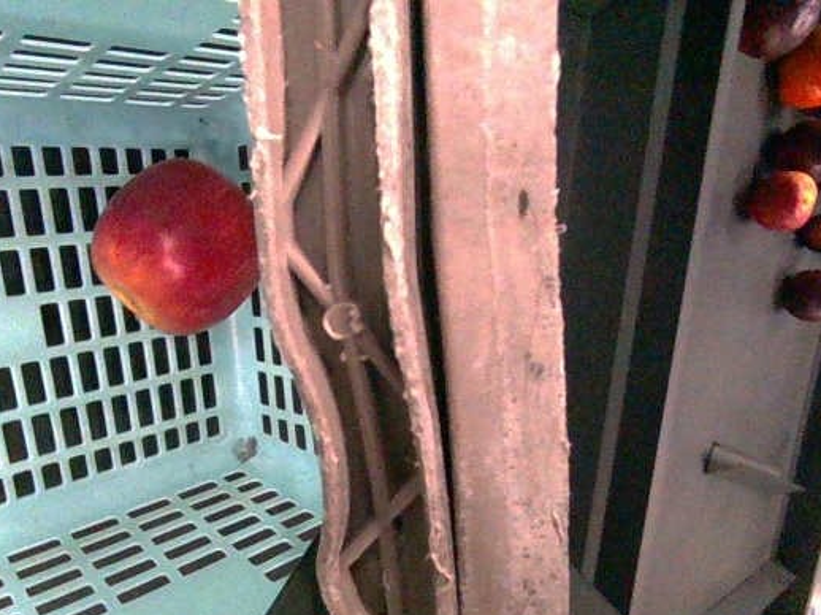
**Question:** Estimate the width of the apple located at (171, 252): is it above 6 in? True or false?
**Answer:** false

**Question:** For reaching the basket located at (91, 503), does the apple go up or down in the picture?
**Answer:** down

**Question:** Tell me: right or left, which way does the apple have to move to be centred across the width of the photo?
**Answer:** right

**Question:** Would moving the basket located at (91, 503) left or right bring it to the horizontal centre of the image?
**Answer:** right

